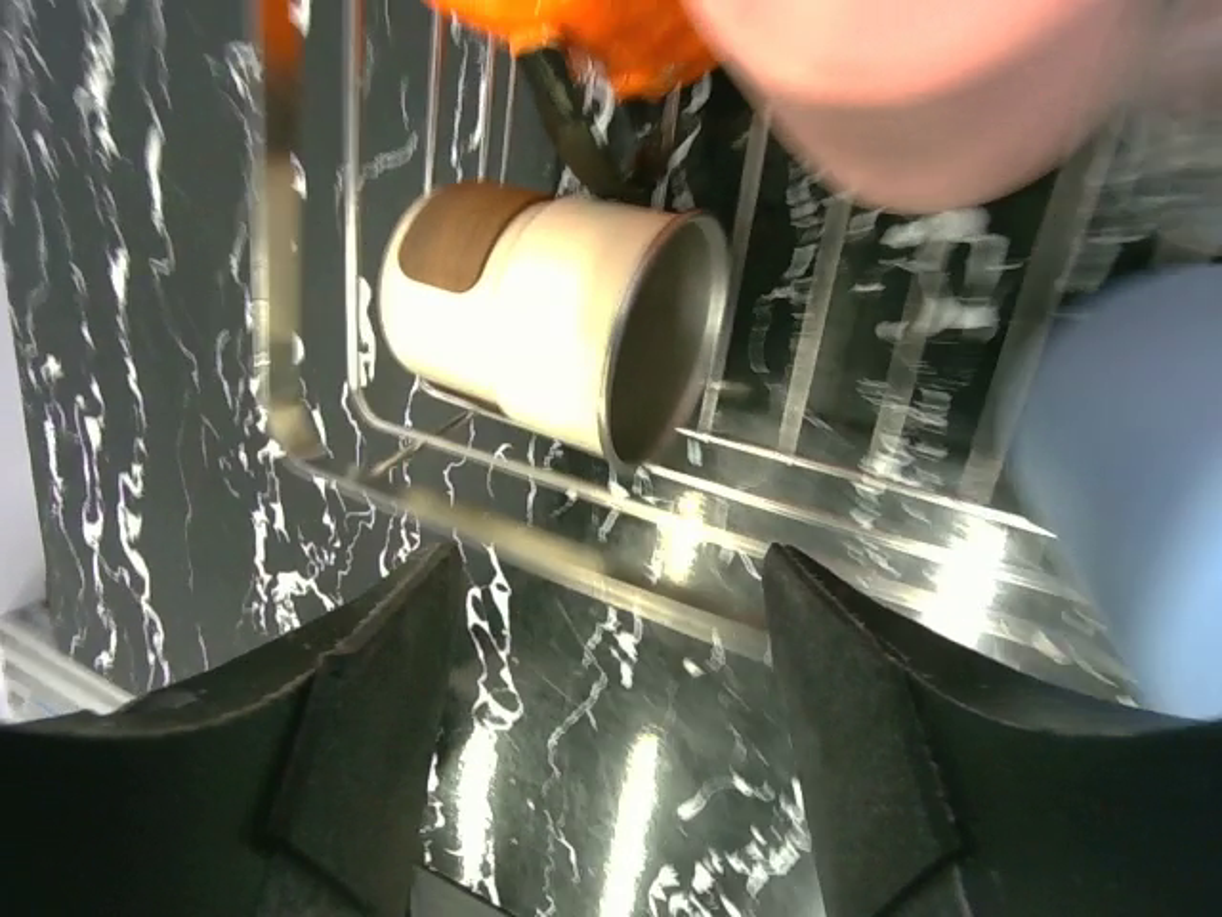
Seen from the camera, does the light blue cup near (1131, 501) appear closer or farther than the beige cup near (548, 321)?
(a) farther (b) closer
(b) closer
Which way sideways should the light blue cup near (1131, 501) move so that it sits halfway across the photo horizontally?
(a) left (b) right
(a) left
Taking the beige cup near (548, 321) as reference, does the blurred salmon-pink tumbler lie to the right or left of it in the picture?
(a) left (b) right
(b) right
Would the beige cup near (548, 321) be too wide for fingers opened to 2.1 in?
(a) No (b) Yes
(b) Yes
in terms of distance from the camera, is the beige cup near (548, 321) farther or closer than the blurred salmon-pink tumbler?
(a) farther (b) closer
(a) farther
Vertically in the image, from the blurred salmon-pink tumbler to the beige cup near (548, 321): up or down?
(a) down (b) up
(a) down
